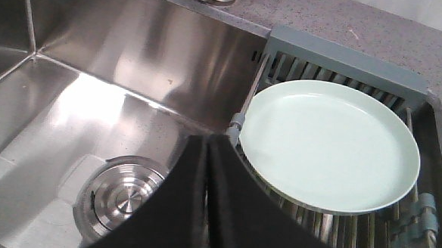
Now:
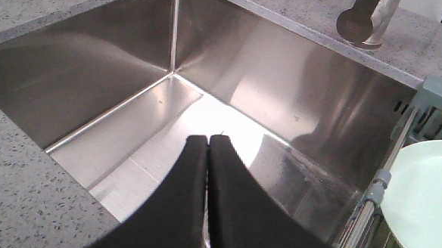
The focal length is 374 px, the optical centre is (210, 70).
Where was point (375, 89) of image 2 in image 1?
[233, 43]
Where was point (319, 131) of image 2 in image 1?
[194, 91]
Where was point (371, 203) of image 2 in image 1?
hidden
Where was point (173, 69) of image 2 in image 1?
[35, 50]
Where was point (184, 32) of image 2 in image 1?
[39, 6]
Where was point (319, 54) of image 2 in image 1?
[180, 15]
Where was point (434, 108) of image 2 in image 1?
[281, 53]
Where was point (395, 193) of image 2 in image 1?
[254, 133]
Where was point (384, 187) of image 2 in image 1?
[239, 128]
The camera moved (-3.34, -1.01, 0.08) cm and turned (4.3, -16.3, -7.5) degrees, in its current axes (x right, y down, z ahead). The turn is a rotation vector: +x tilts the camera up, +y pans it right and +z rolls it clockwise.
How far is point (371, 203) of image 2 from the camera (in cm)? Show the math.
Same point in image 1: hidden, so can't triangulate
Estimated depth ~ 29.8 cm
